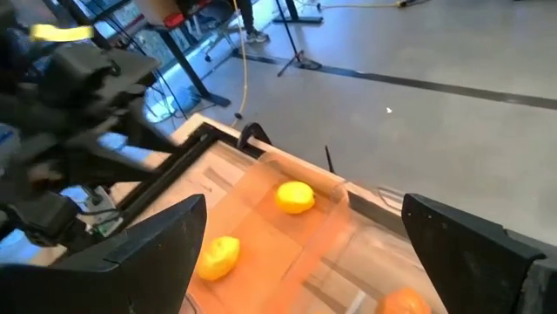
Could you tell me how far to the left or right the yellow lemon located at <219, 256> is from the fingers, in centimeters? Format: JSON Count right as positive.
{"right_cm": -11.1}
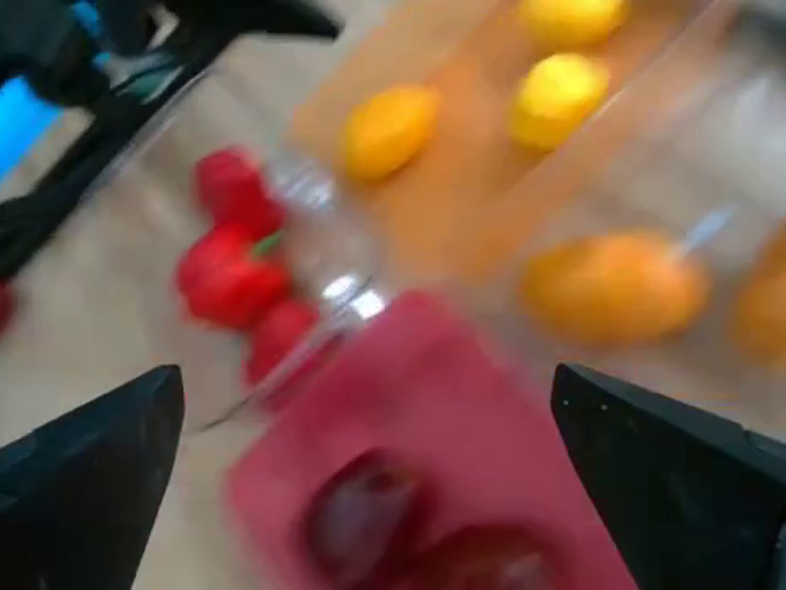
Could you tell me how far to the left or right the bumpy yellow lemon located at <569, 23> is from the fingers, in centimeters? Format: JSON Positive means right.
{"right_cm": 15.3}
